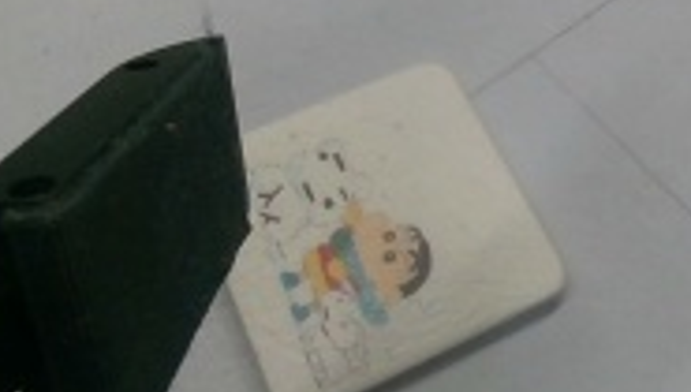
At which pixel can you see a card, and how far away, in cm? (405,229), 15 centimetres
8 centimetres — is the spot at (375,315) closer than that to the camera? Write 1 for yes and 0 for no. 0
